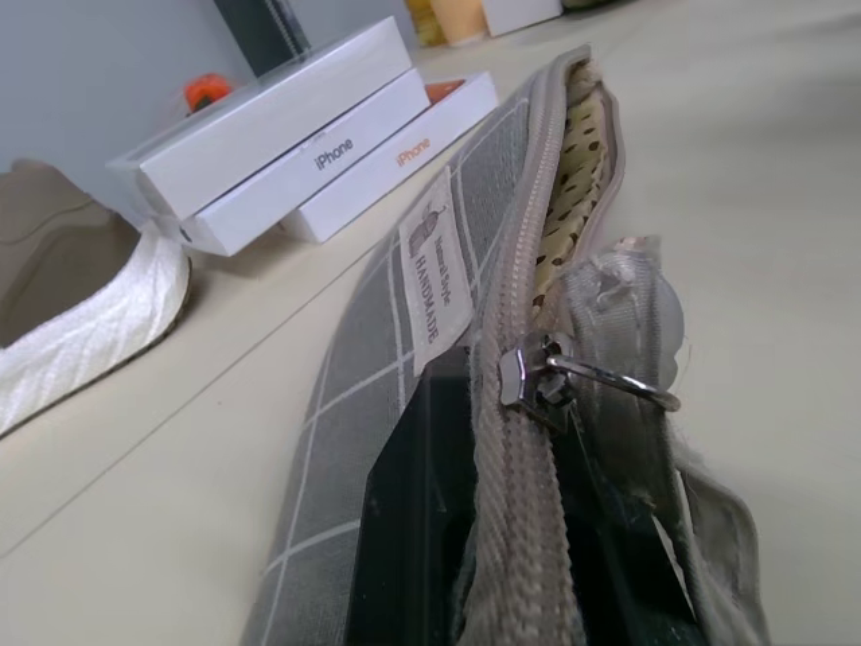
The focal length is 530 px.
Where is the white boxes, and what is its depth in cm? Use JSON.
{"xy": [308, 150], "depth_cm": 30.4}
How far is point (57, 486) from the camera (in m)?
0.227
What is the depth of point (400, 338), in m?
0.131
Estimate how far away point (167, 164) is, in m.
0.264
